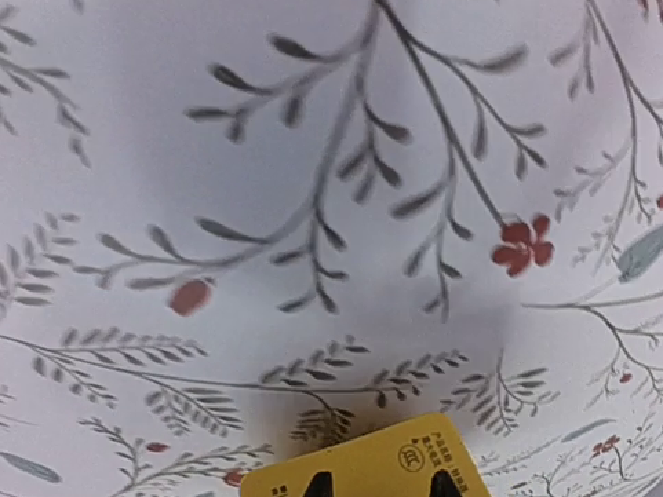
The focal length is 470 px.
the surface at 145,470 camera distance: 0.13 m
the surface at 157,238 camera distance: 0.09 m
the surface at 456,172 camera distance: 0.09 m
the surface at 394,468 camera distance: 0.11 m
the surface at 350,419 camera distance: 0.13 m
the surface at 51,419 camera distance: 0.11 m
